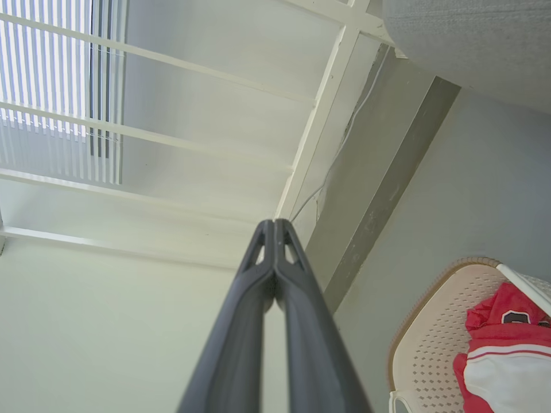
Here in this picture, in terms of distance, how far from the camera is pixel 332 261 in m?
0.838

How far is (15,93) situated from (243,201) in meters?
0.745

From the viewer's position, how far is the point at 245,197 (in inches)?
41.19

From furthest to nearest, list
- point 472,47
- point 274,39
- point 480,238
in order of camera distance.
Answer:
point 274,39 > point 480,238 > point 472,47

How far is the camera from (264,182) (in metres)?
1.033

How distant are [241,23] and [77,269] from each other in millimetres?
890

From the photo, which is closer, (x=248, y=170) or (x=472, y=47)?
(x=472, y=47)

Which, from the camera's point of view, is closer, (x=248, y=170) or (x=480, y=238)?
(x=480, y=238)

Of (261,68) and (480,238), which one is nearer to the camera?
(480,238)

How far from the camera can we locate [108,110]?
0.789 meters

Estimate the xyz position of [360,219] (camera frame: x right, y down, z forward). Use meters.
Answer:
(0.220, 0.036, 0.736)

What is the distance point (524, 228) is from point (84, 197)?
1112 mm

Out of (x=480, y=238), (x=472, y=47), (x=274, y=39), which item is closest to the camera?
(x=472, y=47)

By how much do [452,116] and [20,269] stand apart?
121.5cm

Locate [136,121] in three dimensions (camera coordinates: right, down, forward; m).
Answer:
(-0.451, -0.274, 0.886)

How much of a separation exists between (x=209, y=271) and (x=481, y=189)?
2.578ft

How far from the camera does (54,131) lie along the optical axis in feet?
2.800

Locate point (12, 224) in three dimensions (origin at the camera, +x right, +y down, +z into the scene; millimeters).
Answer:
(-805, 56, 805)

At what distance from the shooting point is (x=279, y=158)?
1007 mm

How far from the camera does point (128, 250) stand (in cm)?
85.9

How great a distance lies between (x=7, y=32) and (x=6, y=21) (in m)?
0.065

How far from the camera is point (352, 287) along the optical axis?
0.843 meters

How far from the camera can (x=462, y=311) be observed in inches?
16.50
